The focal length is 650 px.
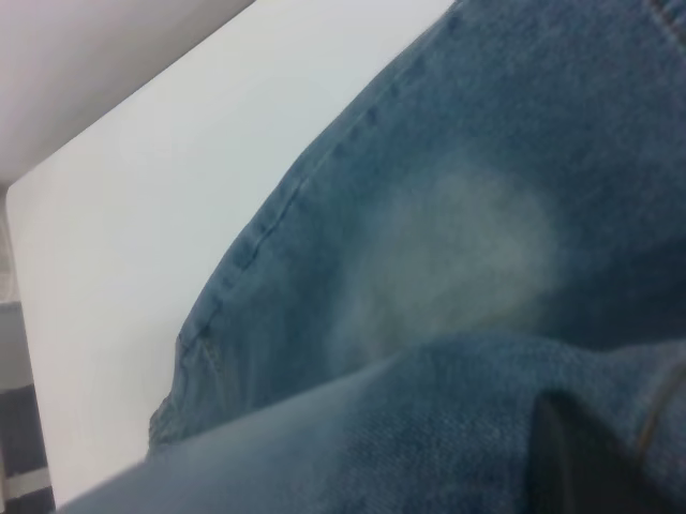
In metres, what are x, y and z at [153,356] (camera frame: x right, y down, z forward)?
(-0.160, 0.081, 0.570)

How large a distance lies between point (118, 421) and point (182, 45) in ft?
1.18

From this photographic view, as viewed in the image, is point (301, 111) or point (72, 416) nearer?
point (301, 111)

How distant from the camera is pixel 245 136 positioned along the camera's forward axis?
44.2 cm

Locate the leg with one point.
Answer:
(429, 427)

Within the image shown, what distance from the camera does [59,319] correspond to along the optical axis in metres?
0.73

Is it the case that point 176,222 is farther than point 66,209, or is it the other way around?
point 66,209

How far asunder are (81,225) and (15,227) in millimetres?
205

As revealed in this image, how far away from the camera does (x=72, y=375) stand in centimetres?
71.7

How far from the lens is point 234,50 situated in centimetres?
44.3

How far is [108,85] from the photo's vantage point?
0.60m

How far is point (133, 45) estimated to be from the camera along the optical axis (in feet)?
1.76

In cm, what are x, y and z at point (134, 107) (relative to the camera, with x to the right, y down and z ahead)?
(-17.0, -13.0, 55.0)

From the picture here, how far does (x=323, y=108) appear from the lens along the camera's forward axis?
15.09 inches

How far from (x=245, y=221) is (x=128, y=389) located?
258 mm

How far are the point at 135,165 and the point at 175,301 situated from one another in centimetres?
12.5

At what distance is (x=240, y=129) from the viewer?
1.460 ft

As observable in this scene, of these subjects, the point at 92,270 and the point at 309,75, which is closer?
the point at 309,75
